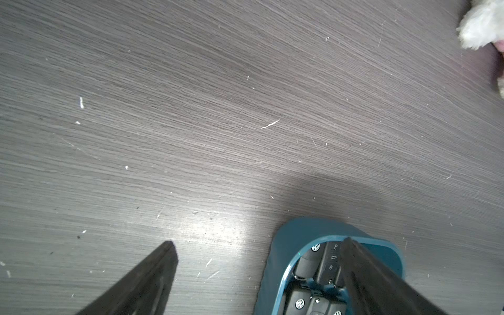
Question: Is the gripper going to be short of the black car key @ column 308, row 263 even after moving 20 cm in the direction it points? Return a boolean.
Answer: False

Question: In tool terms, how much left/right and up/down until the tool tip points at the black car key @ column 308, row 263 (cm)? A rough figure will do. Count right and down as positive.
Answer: [7, 13]

